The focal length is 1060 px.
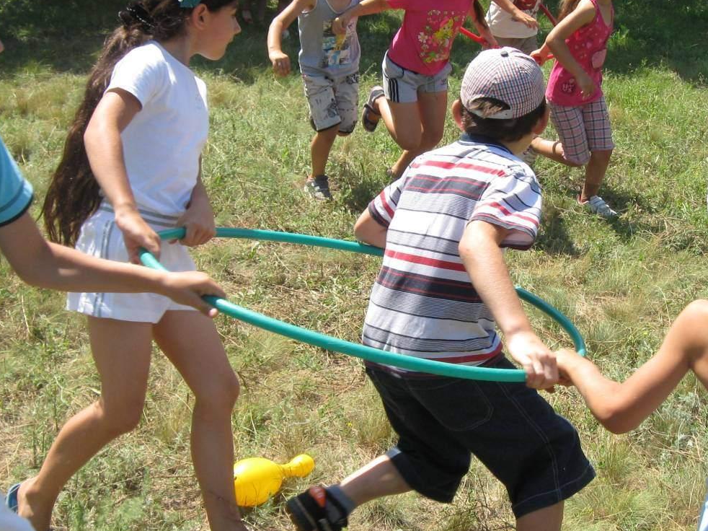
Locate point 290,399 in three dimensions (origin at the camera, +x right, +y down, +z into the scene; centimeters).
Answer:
(-28, 60, 477)

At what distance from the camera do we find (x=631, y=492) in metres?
4.02

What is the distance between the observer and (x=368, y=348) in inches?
116

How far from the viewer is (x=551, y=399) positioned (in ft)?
15.4

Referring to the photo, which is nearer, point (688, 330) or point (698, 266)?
point (688, 330)

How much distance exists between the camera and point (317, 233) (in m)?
6.48

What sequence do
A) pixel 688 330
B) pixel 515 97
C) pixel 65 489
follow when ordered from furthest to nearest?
pixel 65 489 > pixel 515 97 > pixel 688 330

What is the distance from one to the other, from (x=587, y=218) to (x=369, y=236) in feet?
12.0

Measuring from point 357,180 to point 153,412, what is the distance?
10.4ft

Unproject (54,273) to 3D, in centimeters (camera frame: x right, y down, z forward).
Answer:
(-77, 2, 274)

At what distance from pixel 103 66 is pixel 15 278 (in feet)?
9.03

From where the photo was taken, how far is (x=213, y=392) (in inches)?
132

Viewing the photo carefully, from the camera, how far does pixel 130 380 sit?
325cm

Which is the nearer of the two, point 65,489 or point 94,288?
point 94,288

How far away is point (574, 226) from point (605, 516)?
308 centimetres

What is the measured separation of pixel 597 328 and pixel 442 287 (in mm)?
2510

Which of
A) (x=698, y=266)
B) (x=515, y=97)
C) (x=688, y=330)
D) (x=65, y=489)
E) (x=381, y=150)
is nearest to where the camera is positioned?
(x=688, y=330)

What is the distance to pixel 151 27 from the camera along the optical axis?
341 centimetres

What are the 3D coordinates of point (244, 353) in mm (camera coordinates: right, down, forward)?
(-525, 419, 5086)

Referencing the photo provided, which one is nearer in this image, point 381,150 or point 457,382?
point 457,382

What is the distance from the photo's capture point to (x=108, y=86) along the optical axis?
3.24 metres

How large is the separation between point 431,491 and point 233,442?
0.73m

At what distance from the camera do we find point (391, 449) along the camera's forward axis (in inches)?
140
